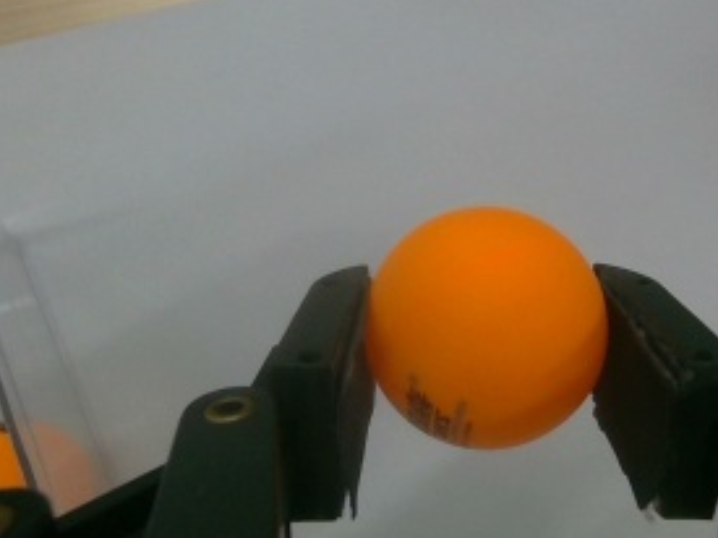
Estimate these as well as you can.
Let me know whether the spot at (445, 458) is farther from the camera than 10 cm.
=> yes
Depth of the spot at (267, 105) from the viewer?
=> 27.8 cm
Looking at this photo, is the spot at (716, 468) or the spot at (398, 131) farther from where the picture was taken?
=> the spot at (398, 131)
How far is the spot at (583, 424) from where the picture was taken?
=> 19.8 cm
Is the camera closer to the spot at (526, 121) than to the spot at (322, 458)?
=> no
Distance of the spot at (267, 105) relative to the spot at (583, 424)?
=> 20.0 cm
